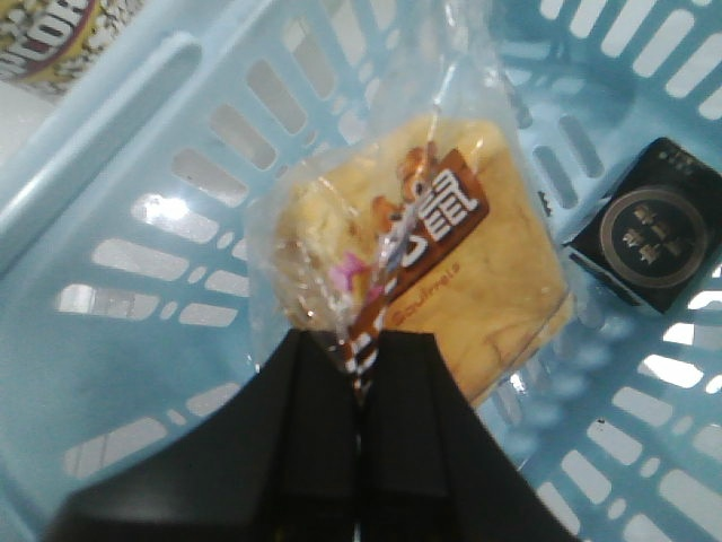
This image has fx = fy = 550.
Prompt: What's nearer the camera in this picture, the spot at (x=405, y=436) or the spot at (x=179, y=207)?
A. the spot at (x=179, y=207)
B. the spot at (x=405, y=436)
Response: B. the spot at (x=405, y=436)

Prompt: Let me know the depth of the spot at (x=373, y=372).
A. 39.6 cm
B. 20.1 cm
C. 10.2 cm
Response: C. 10.2 cm

Prompt: What margin of depth does the spot at (x=14, y=120) have over the spot at (x=61, y=23)?
A. 9.5 cm
B. 20.2 cm
C. 42.8 cm
Response: A. 9.5 cm

Prompt: How far away from the viewer does the spot at (x=60, y=219) sit?
A. 8.3 cm
B. 16.4 cm
Response: B. 16.4 cm

Prompt: I want to know how far the spot at (x=144, y=357) is from the camera.
A. 35.8 cm
B. 22.5 cm
Response: B. 22.5 cm

